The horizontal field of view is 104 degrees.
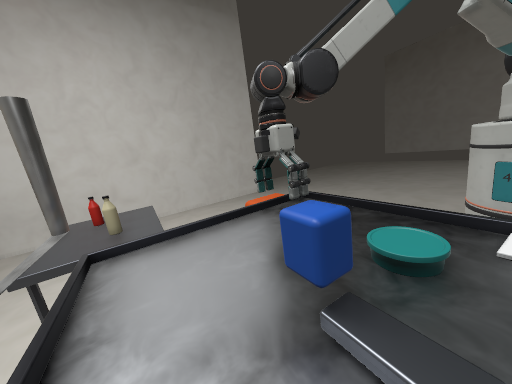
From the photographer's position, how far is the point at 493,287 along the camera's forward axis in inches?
9.73

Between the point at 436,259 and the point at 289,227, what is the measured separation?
8.44 inches

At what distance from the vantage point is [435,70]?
25.257 ft

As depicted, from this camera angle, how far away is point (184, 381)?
7.54 inches

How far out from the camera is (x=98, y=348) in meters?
0.240

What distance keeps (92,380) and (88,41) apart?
4775mm

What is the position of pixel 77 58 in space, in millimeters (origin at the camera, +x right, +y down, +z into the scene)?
(-2852, -2133, 3225)

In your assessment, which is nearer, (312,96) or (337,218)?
(337,218)

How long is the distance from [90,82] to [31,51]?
720mm

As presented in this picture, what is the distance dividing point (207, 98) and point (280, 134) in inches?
176.02

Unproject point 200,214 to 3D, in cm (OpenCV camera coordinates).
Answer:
(-107.6, 43.6, 391.3)

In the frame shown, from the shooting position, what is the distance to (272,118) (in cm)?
43.3

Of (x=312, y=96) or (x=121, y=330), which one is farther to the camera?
(x=312, y=96)

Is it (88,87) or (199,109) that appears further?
(199,109)

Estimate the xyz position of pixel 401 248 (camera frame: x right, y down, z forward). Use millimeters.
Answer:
(213, 83, 296)

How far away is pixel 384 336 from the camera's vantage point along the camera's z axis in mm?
173

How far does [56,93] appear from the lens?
3.147 meters

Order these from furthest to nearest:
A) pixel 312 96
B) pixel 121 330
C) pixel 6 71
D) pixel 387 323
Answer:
1. pixel 6 71
2. pixel 312 96
3. pixel 121 330
4. pixel 387 323

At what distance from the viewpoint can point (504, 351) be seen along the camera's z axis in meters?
0.179

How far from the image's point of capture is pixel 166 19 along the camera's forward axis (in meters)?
3.789

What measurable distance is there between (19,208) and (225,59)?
178.17 inches

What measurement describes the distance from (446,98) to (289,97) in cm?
1059.6

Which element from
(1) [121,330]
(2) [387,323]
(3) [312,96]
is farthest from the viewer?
(3) [312,96]
